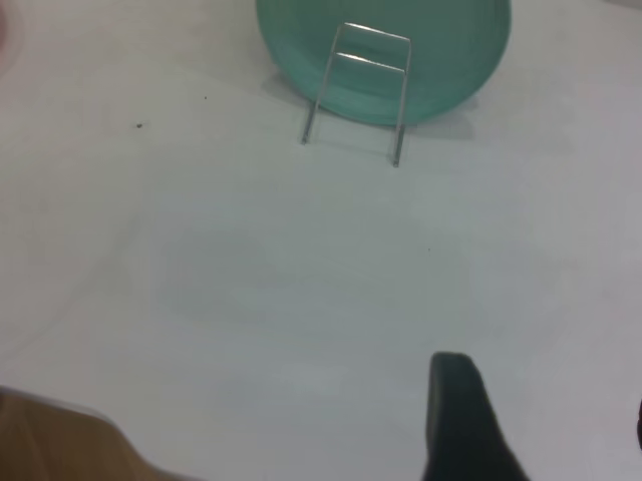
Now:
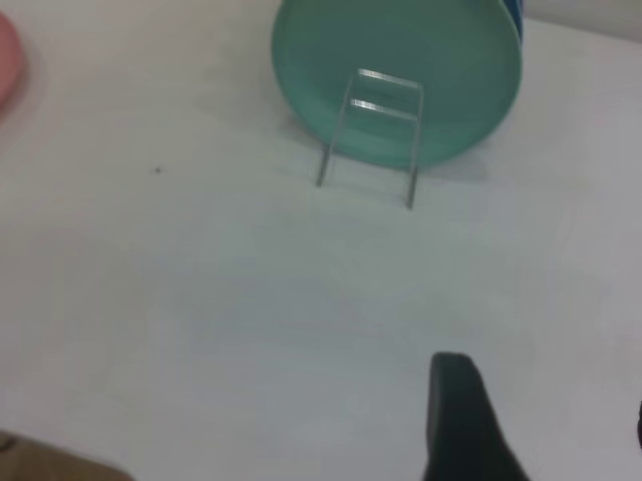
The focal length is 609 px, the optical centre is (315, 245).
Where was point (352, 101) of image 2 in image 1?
[339, 55]
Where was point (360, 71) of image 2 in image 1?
[347, 24]
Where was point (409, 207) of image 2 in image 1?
[396, 167]
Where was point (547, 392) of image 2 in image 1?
[531, 347]
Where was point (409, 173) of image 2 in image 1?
[396, 131]
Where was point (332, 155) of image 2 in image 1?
[317, 113]
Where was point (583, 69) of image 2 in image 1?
[570, 30]
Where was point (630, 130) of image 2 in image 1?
[617, 91]
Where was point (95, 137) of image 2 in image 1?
[73, 93]
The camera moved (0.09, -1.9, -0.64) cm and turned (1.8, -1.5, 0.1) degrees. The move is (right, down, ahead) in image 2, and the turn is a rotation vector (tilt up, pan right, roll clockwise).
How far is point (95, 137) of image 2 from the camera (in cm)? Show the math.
In image 1: (73, 93)
Lens distortion: small
Corrected for the turn = (73, 93) rotated by (-1.8, 1.5, -0.1) degrees = (93, 115)
Shift in y = 115 − 137 = -22 px
Pixels from centre = 115 − 245 = -130 px
Depth = (focal length × move down − pixels from centre × move ahead) ÷ shift = (609 × (-1.9) − (-130) × (-0.64)) ÷ (-22) = (-1157.1 − 83.2) ÷ (-22) = -1240.3 ÷ (-22) = 56.4 cm
